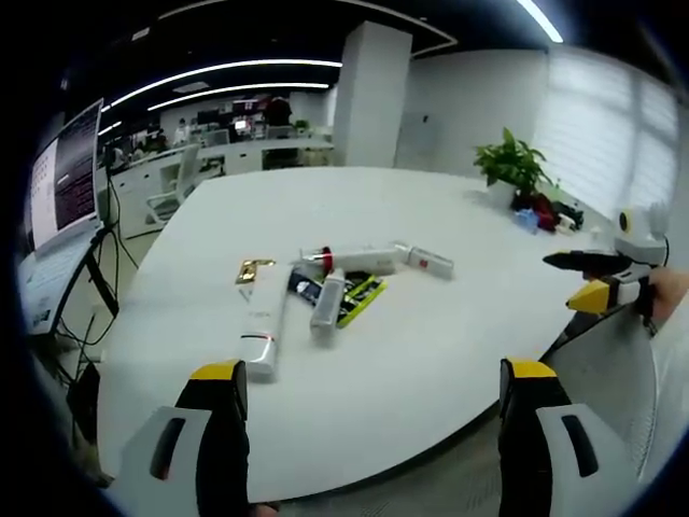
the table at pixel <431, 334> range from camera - 0.29m
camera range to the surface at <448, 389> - 0.22m
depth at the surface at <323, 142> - 2.44m
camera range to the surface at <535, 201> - 0.81m
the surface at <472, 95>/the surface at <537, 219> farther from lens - The surface at <472, 95>
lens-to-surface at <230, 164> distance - 1.80m
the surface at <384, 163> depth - 2.91m
